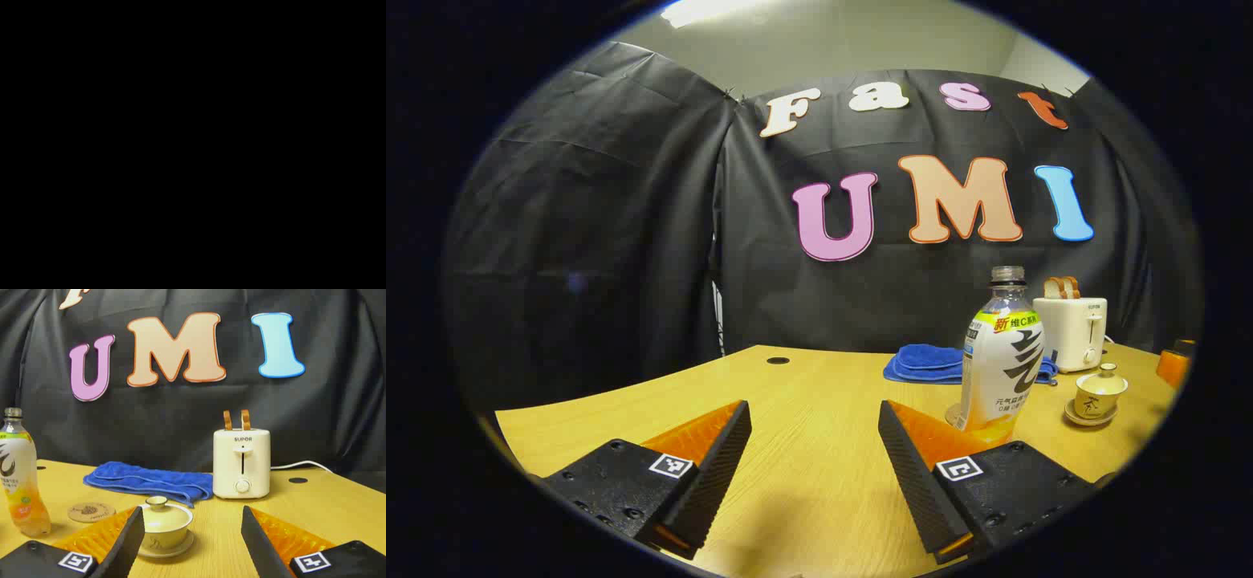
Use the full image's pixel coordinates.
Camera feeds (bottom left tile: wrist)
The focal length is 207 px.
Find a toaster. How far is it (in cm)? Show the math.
Pixel: (240, 463)
Endpoints: (212, 454), (270, 454)
Span in the image = 270 - 212 = 58 px
Actual span ≈ 13.3 cm
Depth = focal length × actual span / span in the image = 207 × 13.3 / 58 = 47.5 cm
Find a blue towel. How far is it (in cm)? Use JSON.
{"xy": [148, 481], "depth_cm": 51.6}
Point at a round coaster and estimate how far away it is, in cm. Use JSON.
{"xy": [91, 511], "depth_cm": 33.9}
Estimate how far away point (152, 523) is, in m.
0.22
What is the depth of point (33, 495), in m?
0.22
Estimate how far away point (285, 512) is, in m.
0.35
